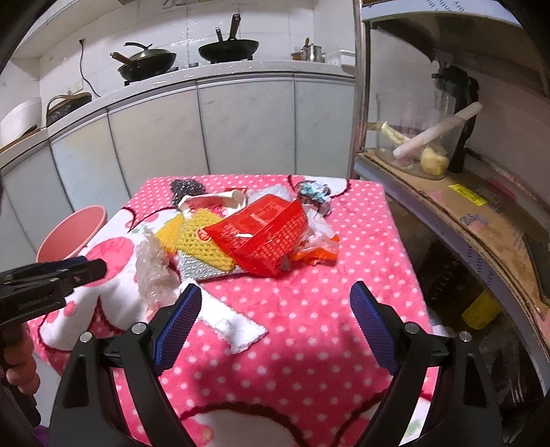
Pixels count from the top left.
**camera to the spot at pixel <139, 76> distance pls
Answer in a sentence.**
I'd say 66.2 cm.

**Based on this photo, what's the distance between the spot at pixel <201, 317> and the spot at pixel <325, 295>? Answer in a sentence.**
I'd say 12.6 cm.

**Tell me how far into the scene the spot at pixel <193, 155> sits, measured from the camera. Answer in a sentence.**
I'd estimate 79.7 cm.

